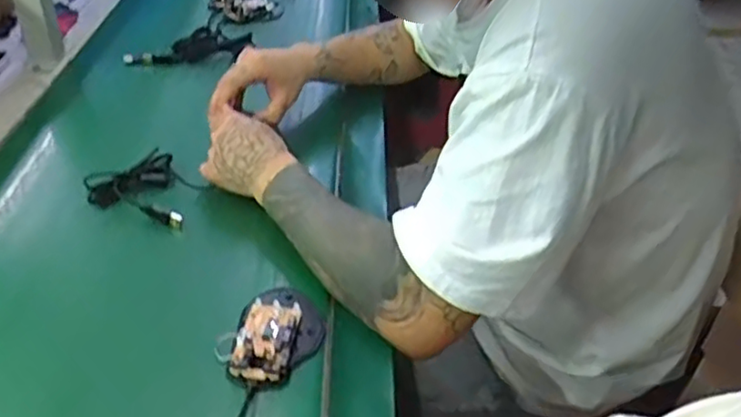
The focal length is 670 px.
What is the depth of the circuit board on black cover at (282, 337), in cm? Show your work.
Endpoints: (275, 287), (275, 386)
Real span: about 8.4 cm
Span in pixels = 386 - 287 = 99 px
Depth = focal length * real span / span in pixels = 670 * 8.4 / 99 = 56.8 cm
